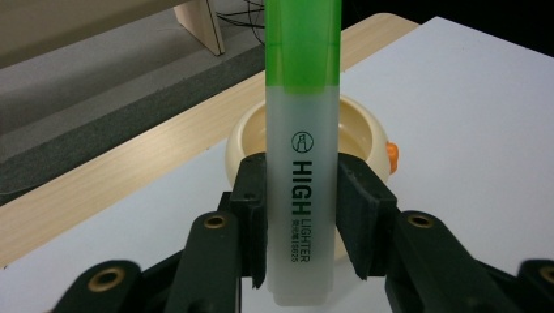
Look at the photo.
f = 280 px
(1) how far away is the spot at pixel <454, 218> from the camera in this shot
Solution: About 24.1 cm.
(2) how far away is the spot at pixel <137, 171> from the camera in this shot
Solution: About 32.2 cm.
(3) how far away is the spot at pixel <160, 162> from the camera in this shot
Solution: About 32.8 cm.
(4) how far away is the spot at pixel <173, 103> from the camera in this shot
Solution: About 141.9 cm.
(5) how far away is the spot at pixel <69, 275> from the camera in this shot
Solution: About 23.4 cm.
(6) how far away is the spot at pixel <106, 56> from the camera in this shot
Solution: About 174.0 cm.
